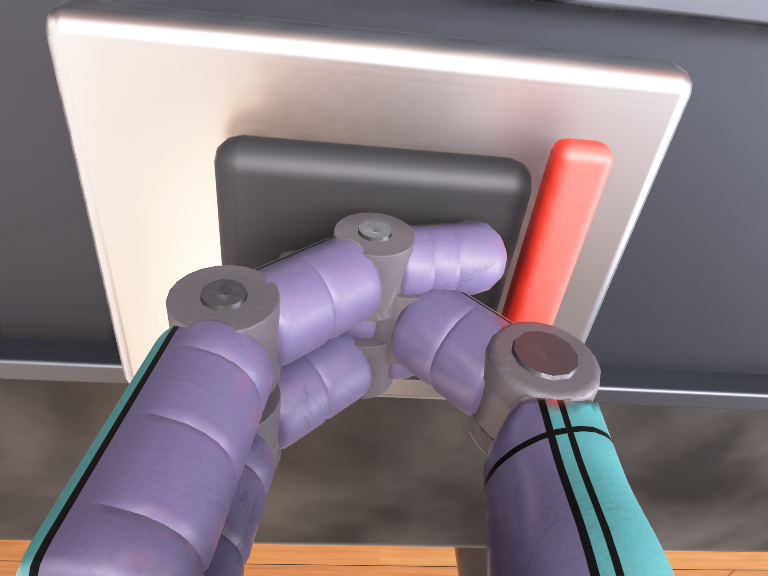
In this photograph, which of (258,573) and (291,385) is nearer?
(291,385)

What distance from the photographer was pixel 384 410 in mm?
162

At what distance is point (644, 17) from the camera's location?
0.310 feet

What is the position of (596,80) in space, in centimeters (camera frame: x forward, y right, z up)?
(8.1, 3.0, 2.9)

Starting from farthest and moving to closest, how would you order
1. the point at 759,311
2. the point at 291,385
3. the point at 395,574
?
the point at 395,574 → the point at 759,311 → the point at 291,385

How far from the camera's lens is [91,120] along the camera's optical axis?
8.1cm

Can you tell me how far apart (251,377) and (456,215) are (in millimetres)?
41

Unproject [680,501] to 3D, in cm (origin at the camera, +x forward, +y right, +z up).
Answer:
(19.6, 10.1, -7.3)

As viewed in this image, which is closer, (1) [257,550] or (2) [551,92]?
(2) [551,92]

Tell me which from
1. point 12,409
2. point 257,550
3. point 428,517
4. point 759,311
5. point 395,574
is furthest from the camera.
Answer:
point 395,574

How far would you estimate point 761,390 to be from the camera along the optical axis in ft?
0.465

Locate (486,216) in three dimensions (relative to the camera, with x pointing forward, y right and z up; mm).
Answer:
(84, 15, 10)

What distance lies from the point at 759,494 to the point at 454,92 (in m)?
0.191

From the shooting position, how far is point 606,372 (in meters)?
0.141

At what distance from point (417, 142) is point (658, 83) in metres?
0.035

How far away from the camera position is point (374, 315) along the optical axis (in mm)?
76

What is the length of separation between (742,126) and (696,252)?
2.8 centimetres

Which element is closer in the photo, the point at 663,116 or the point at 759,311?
the point at 663,116

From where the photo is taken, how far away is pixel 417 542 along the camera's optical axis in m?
0.205

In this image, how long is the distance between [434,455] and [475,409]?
0.359 ft

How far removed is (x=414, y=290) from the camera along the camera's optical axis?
2.97 inches

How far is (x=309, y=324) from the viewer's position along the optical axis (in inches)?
2.53

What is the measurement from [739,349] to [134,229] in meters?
0.139
